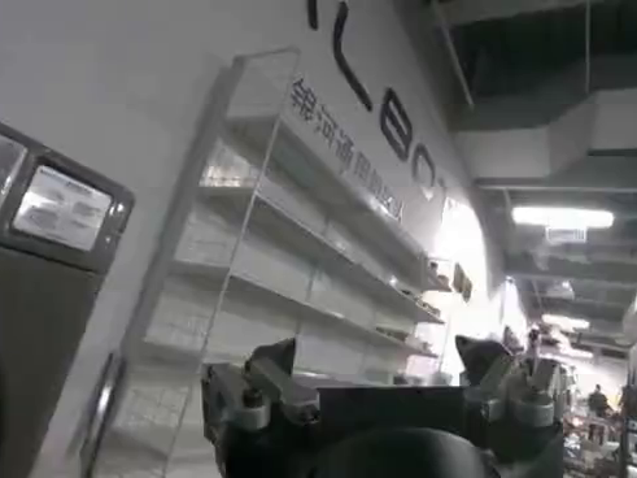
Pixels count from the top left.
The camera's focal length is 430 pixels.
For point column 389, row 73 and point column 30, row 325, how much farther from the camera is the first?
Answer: approximately 2.40 m
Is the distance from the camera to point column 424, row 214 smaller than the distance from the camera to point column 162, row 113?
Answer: no
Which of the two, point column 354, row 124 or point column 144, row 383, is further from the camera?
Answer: point column 354, row 124
